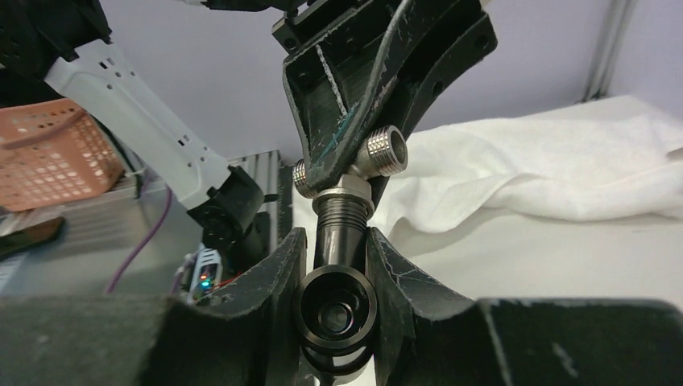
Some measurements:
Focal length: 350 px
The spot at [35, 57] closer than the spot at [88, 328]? No.
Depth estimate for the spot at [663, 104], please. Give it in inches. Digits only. 25.3
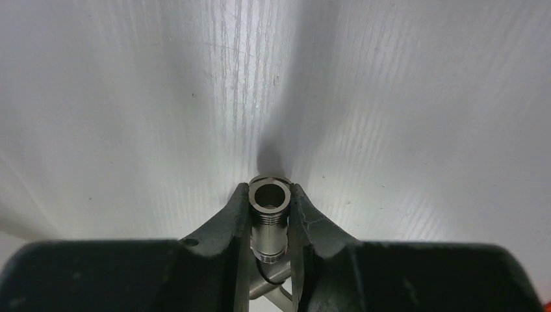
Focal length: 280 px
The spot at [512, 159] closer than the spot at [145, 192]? Yes.
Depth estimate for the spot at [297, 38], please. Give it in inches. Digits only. 4.7
